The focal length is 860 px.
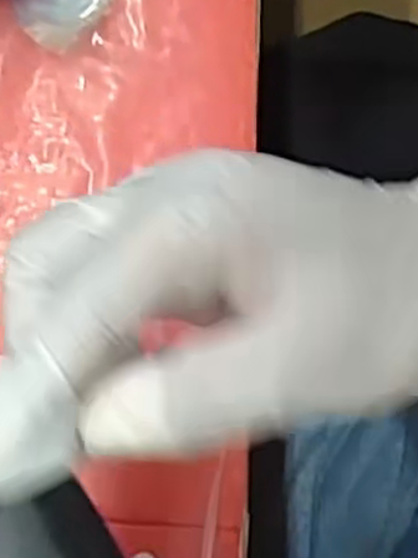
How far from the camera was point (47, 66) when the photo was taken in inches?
13.27

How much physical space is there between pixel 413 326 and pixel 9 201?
0.18m

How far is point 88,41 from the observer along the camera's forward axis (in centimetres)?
33.8

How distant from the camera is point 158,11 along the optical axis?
0.35 m

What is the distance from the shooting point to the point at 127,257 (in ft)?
0.59

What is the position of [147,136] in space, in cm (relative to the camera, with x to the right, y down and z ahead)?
(-2.4, -5.4, 32.7)

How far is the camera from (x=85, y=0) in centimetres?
34.3

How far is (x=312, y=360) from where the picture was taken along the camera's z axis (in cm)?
17.8

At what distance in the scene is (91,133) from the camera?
1.069 ft

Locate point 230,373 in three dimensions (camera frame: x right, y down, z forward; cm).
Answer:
(0.4, 1.9, 17.4)

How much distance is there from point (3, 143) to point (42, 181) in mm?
22

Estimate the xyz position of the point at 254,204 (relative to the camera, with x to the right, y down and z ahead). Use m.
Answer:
(0.009, -0.016, 0.185)

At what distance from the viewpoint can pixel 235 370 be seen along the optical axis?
0.571ft

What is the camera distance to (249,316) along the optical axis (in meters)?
0.19
